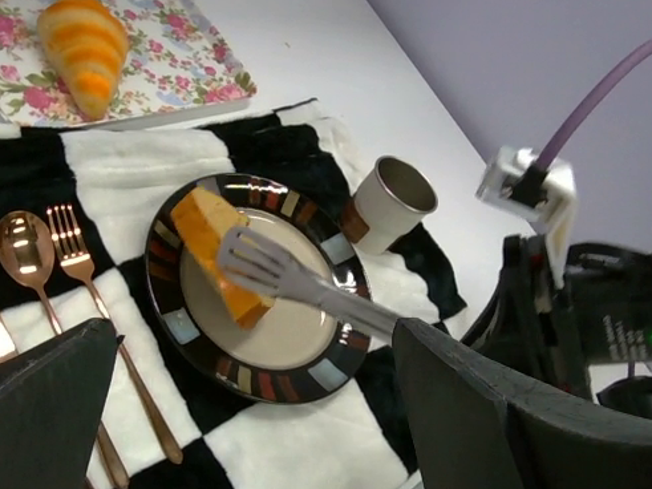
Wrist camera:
Query: Estimate the distance that separates the bread slice at pixel (x=205, y=217) and the croissant at pixel (x=86, y=41). Give it in cm. Just the number.
Result: 21
Query: Could a parallel gripper set to 20 centimetres close around the croissant? Yes or no?
Result: yes
